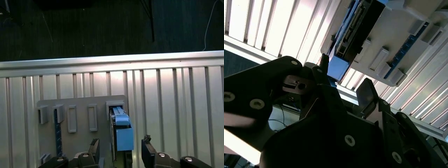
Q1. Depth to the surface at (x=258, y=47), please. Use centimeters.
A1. Approx. 31.4 centimetres

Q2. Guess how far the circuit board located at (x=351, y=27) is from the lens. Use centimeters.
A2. Approx. 14.6 centimetres

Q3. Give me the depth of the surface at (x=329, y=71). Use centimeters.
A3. Approx. 16.8 centimetres

